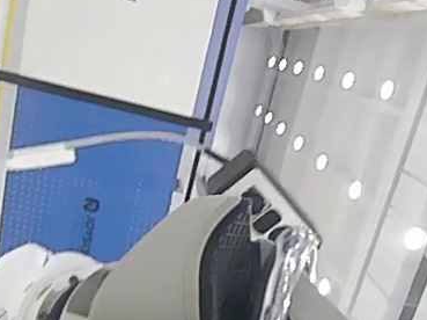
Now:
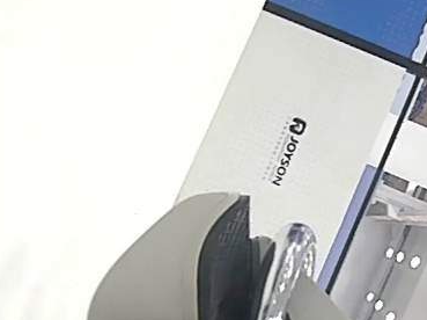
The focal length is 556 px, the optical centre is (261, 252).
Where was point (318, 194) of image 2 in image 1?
[182, 4]
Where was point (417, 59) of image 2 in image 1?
out of view
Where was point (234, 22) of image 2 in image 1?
out of view
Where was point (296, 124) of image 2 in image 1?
out of view
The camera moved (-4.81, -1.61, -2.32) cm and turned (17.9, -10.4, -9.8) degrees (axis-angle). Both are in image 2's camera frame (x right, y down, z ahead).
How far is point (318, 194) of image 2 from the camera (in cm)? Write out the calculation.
Same point in image 1: (182, 4)
Lens distortion: small
Without the rotation = (182, 4) rotated by (-17.9, 10.4, 9.8) degrees = (312, 192)
Disparity in x = 312 - 318 = -6 px, too small to triangulate
Depth ≈ 310.2 cm
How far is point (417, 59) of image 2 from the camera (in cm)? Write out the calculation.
Same point in image 1: out of view, so can't triangulate
Depth ≈ 298.5 cm
